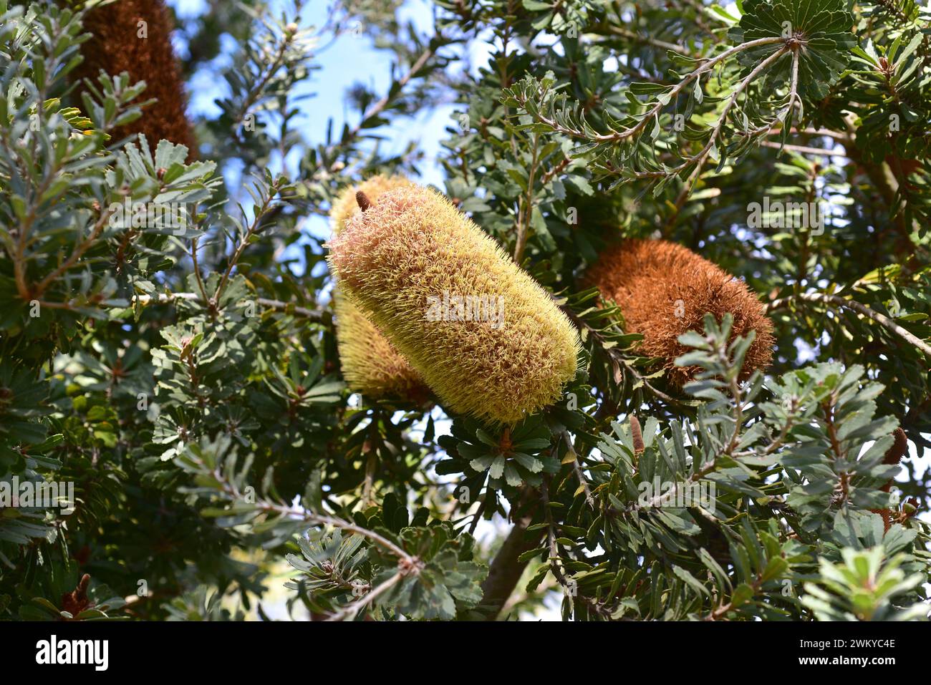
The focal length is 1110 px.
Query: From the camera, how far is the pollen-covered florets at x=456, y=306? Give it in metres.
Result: 0.530 metres
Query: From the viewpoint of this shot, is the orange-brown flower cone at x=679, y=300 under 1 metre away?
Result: yep
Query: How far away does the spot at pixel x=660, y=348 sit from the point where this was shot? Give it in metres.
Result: 0.592 metres
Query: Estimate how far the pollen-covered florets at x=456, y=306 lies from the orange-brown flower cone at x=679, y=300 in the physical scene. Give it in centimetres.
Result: 12.7 centimetres
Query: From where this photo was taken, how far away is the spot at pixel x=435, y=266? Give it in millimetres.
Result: 534 millimetres
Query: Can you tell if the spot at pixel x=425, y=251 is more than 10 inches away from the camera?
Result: yep
